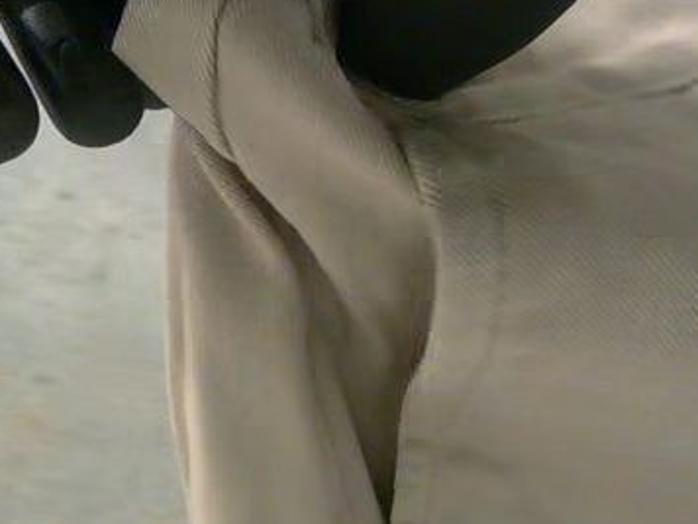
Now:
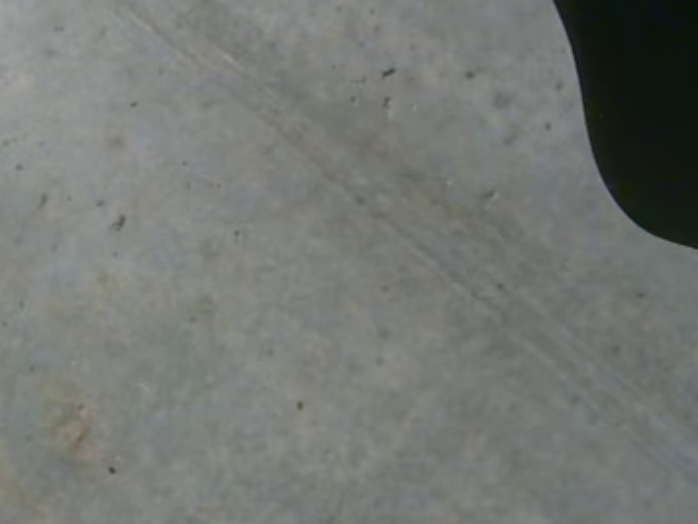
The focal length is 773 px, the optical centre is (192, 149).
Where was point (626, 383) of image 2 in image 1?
out of view
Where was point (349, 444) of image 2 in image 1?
out of view
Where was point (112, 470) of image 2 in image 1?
out of view
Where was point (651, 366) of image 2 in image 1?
out of view
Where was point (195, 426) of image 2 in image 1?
out of view
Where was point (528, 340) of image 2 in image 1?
out of view
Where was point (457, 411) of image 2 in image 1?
out of view
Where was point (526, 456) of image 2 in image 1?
out of view
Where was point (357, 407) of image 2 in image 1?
out of view
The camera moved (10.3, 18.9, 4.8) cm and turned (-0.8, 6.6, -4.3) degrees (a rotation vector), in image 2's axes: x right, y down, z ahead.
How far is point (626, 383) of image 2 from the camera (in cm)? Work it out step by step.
Same point in image 1: out of view, so can't triangulate
Depth by eye ~ 45.4 cm
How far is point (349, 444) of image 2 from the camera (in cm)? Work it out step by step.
Same point in image 1: out of view, so can't triangulate
Depth by eye ~ 46.4 cm
